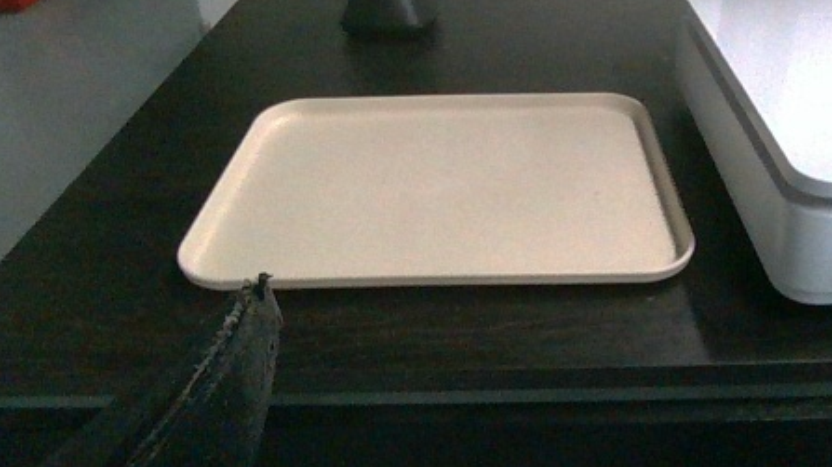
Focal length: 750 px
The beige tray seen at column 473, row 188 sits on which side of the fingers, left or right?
My answer: left.
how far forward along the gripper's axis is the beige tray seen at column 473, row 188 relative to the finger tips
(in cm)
34.8 cm forward.
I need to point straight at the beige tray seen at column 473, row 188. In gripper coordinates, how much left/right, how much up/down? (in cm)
It's 3.5 cm left and 21.5 cm down.
